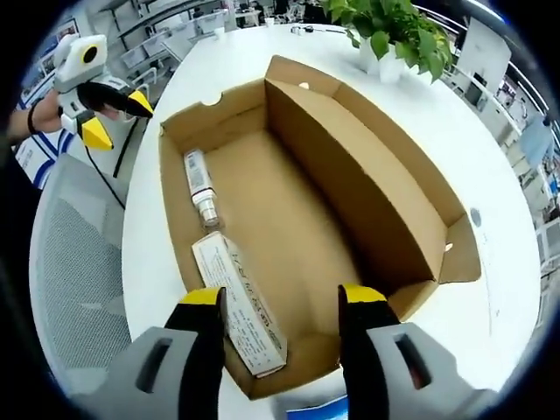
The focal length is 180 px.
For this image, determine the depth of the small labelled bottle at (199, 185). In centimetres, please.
about 20.1cm
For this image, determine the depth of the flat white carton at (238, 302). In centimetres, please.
about 11.6cm
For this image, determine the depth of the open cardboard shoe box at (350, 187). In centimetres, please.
about 15.7cm
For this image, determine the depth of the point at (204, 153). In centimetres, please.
about 25.7cm
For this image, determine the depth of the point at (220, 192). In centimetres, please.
about 22.8cm
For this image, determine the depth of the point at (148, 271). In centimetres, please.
about 18.7cm
